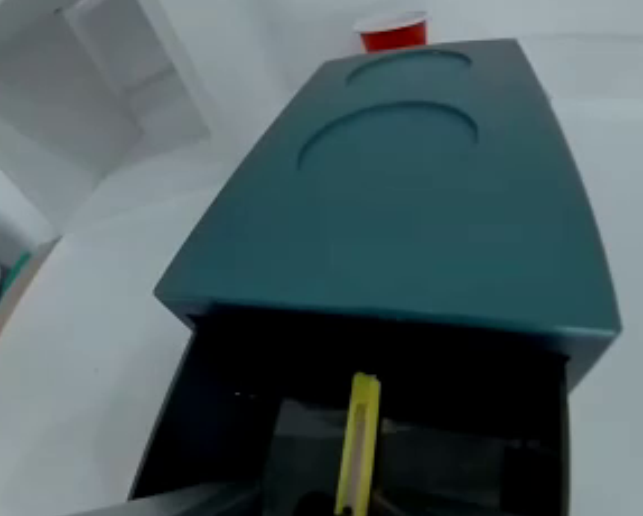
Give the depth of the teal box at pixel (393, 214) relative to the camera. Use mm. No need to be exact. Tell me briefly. 108 millimetres, roughly.
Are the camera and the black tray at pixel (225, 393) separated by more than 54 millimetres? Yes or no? yes
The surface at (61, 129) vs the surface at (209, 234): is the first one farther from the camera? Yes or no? yes
